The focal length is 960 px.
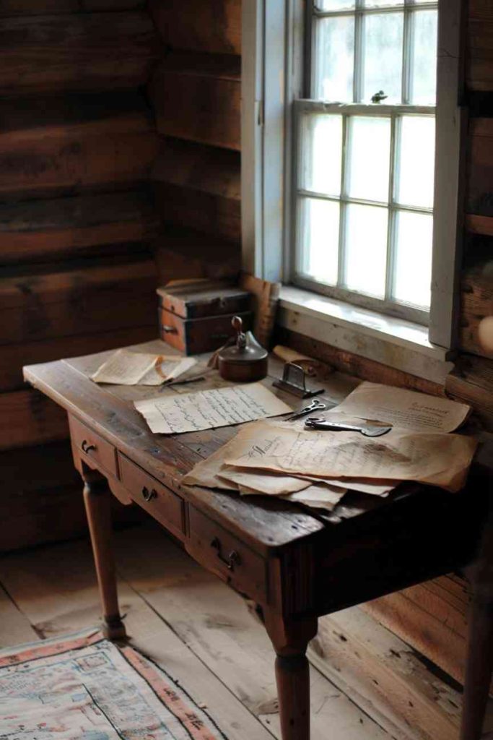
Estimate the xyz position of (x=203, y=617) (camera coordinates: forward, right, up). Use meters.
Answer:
(3.25, -0.15, -0.84)

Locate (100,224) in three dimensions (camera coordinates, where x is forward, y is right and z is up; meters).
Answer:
(3.73, -0.57, 0.56)

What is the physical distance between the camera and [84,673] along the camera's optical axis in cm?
295

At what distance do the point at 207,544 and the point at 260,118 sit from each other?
4.87 feet

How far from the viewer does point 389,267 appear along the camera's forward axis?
2.72 metres

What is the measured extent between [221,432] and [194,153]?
1.54 meters

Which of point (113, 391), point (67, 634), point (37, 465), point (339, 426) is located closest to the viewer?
point (339, 426)

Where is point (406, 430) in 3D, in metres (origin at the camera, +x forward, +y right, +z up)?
(2.24, 0.37, -0.14)

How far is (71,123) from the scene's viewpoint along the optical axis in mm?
3596

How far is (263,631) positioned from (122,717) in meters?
0.59

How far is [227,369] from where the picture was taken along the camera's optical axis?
8.90 feet

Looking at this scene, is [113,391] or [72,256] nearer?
[113,391]

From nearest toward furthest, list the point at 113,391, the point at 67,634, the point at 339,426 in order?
the point at 339,426
the point at 113,391
the point at 67,634

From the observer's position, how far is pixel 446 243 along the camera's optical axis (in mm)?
2352

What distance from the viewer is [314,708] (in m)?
2.72

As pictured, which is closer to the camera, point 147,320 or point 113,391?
point 113,391

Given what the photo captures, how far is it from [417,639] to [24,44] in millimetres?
2437

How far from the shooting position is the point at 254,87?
118 inches

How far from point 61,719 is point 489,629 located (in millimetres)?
1270

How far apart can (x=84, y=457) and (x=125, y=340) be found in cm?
105

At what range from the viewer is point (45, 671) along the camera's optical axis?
9.74ft

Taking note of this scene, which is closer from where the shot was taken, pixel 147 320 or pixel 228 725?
pixel 228 725

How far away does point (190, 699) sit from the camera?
9.20ft
